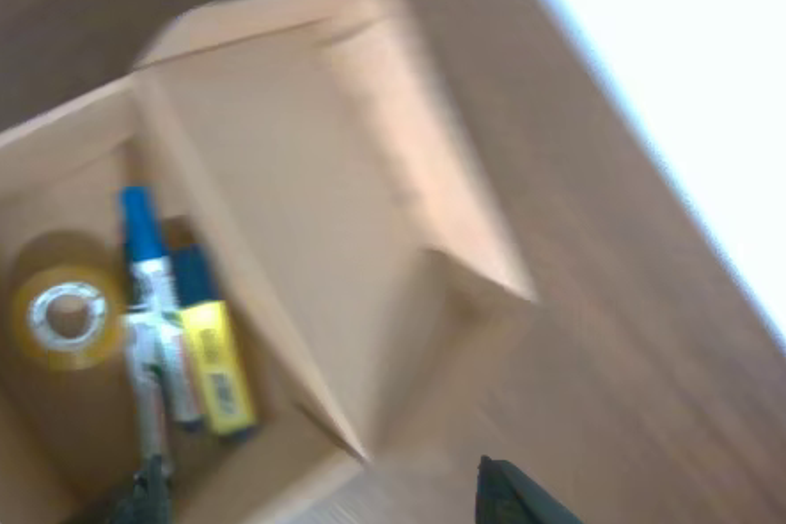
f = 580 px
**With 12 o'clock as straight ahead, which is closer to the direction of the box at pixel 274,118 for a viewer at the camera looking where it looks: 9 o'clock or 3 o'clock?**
9 o'clock

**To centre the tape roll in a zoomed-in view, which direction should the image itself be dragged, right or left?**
right

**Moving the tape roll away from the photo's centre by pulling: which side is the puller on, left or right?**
left

